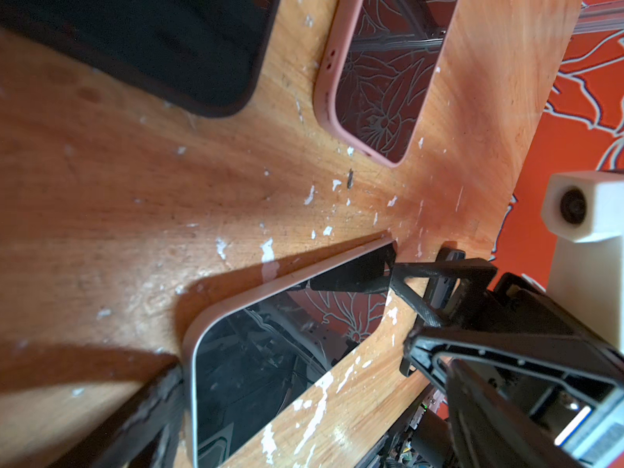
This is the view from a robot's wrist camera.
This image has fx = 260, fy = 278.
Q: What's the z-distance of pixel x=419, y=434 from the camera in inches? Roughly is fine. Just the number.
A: 17
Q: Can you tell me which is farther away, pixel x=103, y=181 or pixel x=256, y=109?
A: pixel x=256, y=109
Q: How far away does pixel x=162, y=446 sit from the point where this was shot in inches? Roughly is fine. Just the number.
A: 3
